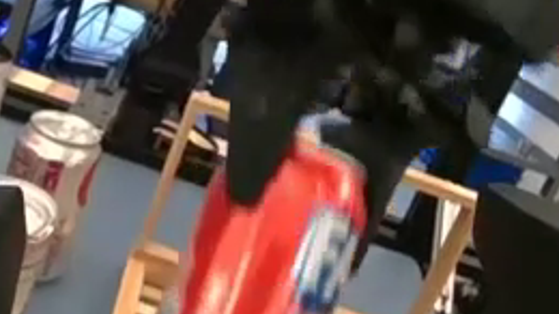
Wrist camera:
From where this photo was taken, how far away is point (x=188, y=89) (millimetres)?
Answer: ~761 millimeters
Can you see whether point (x=459, y=24) or point (x=112, y=106) is farther from the camera?
Answer: point (x=112, y=106)
Does point (x=314, y=95) appear closer to the camera than point (x=117, y=173) in this picture?
Answer: yes
is point (x=452, y=22) further away than 500 millimeters from cam
Answer: no
Depth estimate for point (x=293, y=164), please. Measure in millimetres.
Answer: ~286 millimeters
